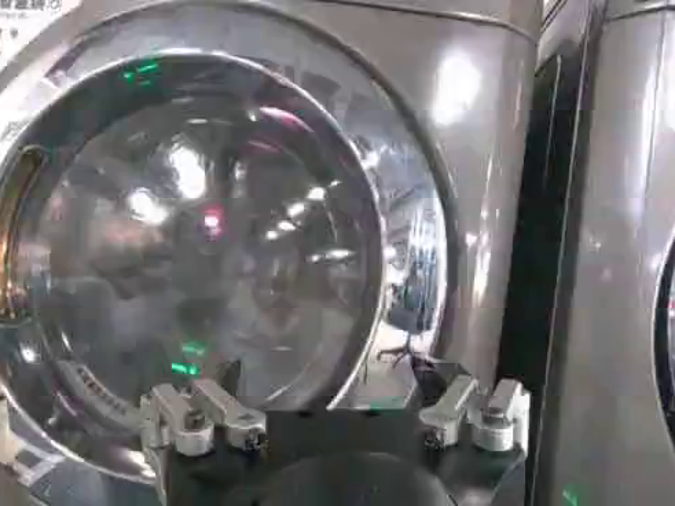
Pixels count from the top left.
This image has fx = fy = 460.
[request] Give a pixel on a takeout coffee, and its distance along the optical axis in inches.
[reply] I don't see any takeout coffee in this image.
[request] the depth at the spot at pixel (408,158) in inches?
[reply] 19.5 inches
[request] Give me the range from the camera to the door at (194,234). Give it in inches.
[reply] 20.4 inches
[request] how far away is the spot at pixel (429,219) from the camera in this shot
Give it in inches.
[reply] 19.4 inches
